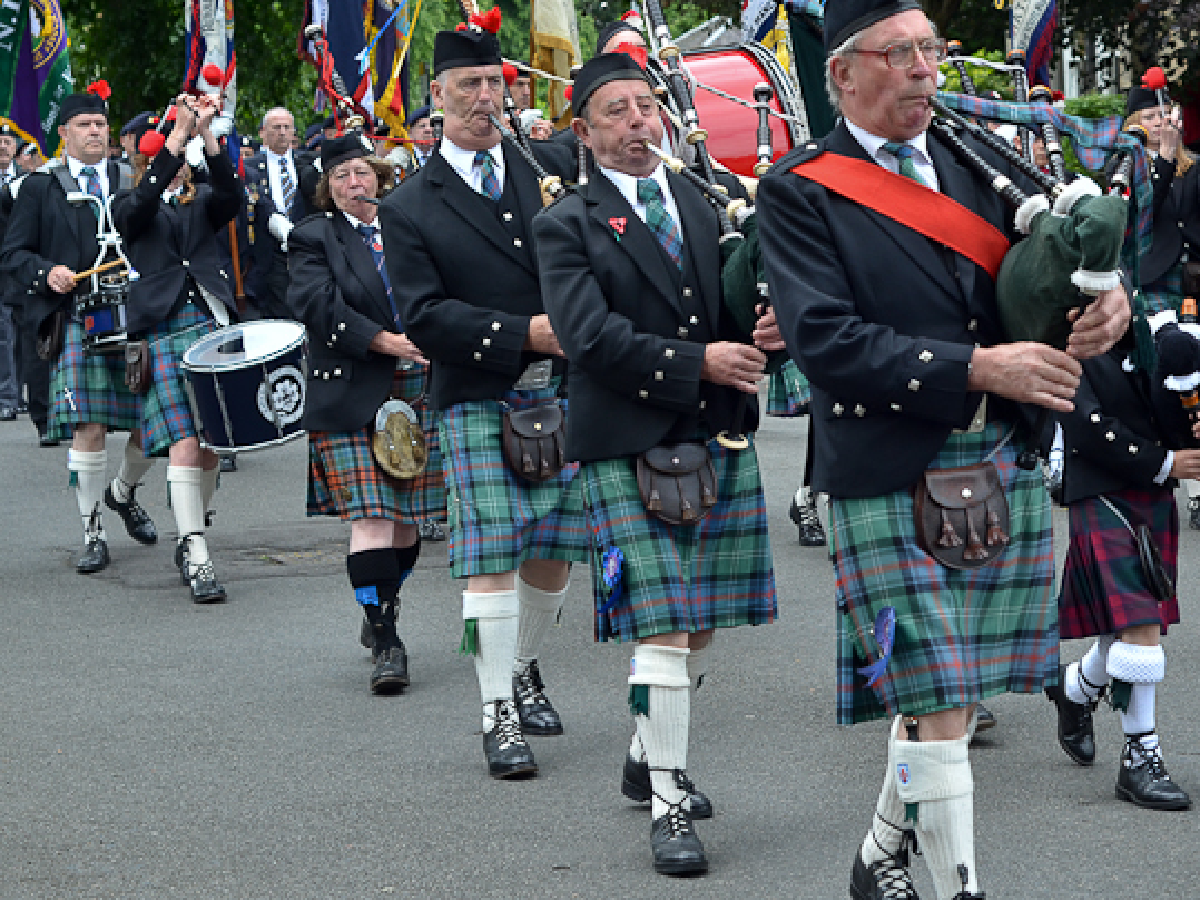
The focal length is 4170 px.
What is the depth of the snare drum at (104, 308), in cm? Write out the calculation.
Endpoints: (101, 274), (101, 353)
Physical size ≈ 34.2 cm
Apparent size = 353 - 274 = 79 px
Distance = focal length · physical size / apparent size = 4170 · 34.2 / 79 = 1805.2 cm
